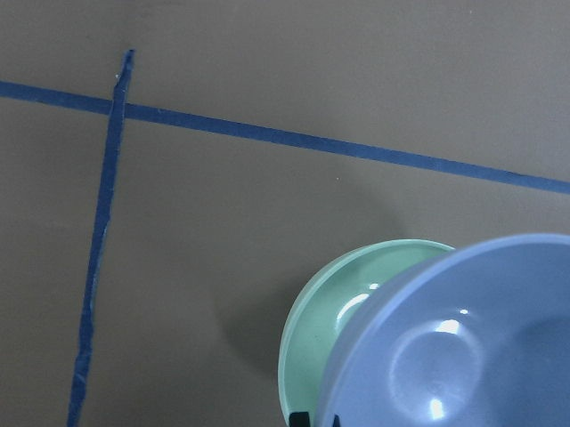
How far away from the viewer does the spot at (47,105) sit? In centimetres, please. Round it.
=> 26cm
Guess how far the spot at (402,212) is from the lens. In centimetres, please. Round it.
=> 30cm
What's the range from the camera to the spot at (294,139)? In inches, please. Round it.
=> 11in
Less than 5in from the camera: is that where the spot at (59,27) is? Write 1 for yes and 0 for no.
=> 0
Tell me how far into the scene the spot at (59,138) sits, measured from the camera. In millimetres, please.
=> 264mm
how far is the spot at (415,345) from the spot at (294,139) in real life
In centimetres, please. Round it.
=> 15cm
